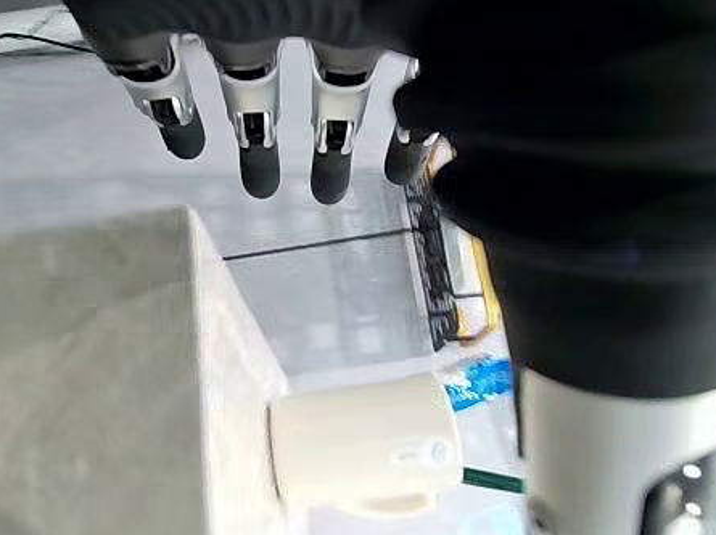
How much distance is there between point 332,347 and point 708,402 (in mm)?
629

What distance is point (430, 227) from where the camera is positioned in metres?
0.696

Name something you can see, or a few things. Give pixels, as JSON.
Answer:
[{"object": "cup", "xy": [364, 447]}]

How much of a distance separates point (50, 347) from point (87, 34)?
0.146 metres

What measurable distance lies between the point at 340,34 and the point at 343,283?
2.158 feet

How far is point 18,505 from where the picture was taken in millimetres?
158

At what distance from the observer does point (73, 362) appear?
6.96 inches

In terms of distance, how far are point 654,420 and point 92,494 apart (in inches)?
6.66

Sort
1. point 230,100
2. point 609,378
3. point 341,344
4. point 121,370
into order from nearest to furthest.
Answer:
point 609,378, point 230,100, point 121,370, point 341,344

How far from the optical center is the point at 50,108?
2.587 ft

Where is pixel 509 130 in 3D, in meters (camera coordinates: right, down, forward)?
(0.014, -0.013, 0.051)

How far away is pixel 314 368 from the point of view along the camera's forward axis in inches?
26.43

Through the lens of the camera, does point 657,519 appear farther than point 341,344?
No

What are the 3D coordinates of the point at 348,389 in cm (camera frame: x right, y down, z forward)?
(-0.8, 9.5, 38.0)

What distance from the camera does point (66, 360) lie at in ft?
0.581

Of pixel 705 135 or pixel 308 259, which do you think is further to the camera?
pixel 308 259

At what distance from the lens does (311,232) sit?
74.1cm

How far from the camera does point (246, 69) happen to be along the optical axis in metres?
0.119
